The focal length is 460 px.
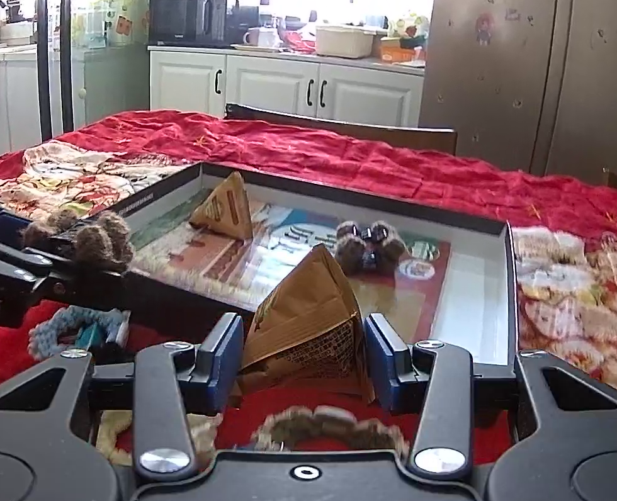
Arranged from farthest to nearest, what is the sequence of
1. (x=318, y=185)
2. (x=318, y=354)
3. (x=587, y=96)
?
(x=587, y=96)
(x=318, y=185)
(x=318, y=354)

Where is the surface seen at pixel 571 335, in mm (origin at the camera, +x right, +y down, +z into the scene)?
(194, 66, 305)

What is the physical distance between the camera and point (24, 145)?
242.1 cm

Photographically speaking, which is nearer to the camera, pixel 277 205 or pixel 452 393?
pixel 452 393

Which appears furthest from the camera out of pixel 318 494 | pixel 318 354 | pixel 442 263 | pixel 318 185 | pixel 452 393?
pixel 318 185

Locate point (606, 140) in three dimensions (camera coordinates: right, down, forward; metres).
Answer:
(0.954, -0.332, 1.250)

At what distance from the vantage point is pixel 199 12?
191.8 centimetres

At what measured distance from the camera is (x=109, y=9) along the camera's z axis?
1.90 meters

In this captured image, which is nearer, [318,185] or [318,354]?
[318,354]

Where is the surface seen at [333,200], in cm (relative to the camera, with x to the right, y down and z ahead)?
(2.4, -4.8, 44.9)

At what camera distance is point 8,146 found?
2.50m

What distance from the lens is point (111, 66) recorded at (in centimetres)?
202.3

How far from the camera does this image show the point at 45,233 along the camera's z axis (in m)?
0.19

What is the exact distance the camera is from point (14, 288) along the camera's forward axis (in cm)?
13.4

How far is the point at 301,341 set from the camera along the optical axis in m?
0.13

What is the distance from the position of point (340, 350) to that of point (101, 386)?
0.07 metres

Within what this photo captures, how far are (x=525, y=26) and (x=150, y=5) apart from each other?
1761mm

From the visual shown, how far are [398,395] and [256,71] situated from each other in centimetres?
203.7

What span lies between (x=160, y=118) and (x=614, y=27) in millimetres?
1326

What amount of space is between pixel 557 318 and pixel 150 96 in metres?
2.28

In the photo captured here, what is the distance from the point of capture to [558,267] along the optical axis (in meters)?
0.41

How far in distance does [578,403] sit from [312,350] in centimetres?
7.3

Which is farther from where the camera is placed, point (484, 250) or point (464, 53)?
point (464, 53)
